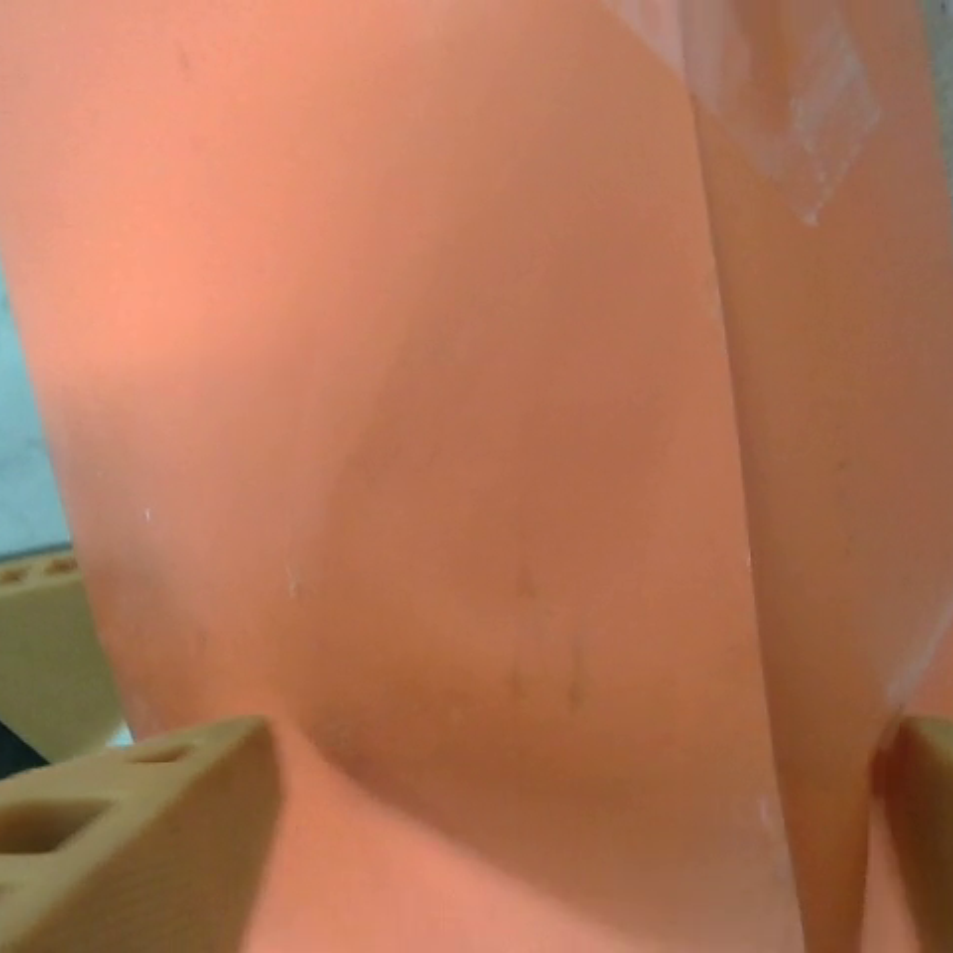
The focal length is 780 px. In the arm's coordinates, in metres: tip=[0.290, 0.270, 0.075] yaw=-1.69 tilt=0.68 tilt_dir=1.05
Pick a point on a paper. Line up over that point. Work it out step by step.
Paper: at (503, 497)
Where the gripper would land: (582, 753)
Error right in the picture ≈ 0.000 m
Error up in the picture ≈ 0.034 m
Picture right, in the arm's axes = (cos(yaw), sin(yaw)) = (cos(-1.69), sin(-1.69)) = (-0.119, -0.993)
Picture up, in the arm's axes = (-sin(yaw), cos(yaw)) = (0.993, -0.119)
Move = error right · picture right + error up · picture up = 0.000 · (-0.119, -0.993) + 0.034 · (0.993, -0.119) = (0.034, -0.004) m
Goal = tip + move = (0.290, 0.270) + (0.034, -0.004) = (0.324, 0.266) m
Distance to move = √(0.034² + (-0.004)²) = 0.034 m
Lined up before the move (within 0.02 m)? 0.034 ≥ 0.02, so no
